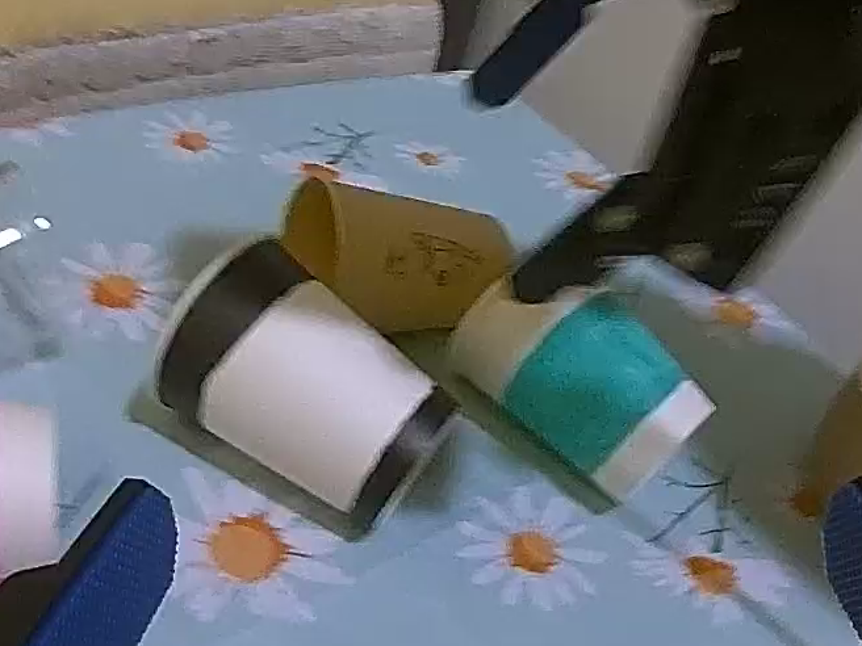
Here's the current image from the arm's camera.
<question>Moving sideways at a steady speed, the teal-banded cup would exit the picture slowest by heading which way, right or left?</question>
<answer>Left.</answer>
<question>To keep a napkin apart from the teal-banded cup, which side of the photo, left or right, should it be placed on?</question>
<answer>Left.</answer>
